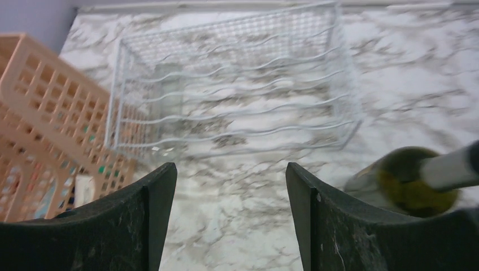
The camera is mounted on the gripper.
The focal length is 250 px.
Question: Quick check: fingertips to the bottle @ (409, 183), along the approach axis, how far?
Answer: Something like 3.2 centimeters.

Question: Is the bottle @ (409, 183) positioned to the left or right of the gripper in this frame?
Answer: For the bottle @ (409, 183), it's right.

